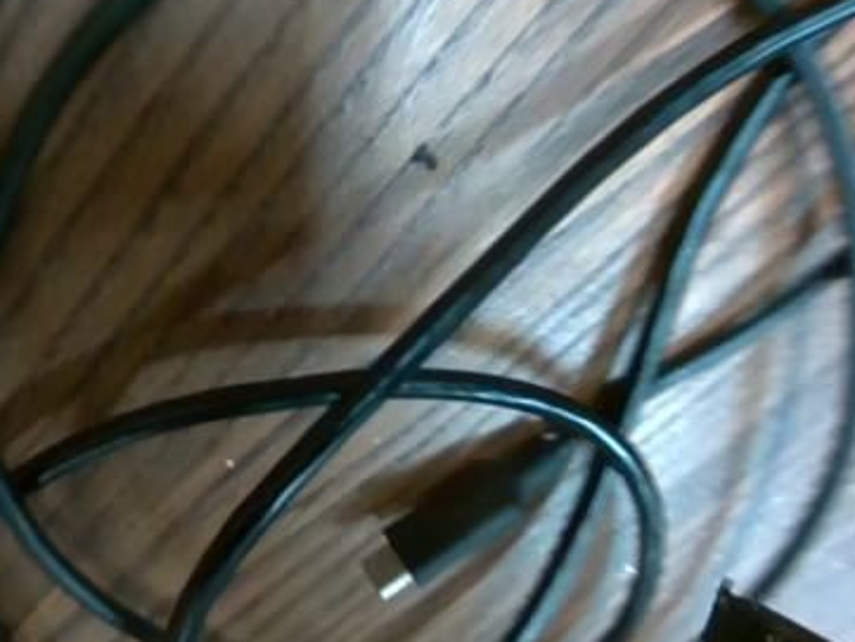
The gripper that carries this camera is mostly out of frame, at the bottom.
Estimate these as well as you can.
The lateral shift required before the jaws line up with the black plug seen at (x=486, y=496) is 2.6 cm to the right.
To be level with the black plug seen at (x=486, y=496), the gripper must still advance 4.2 cm.
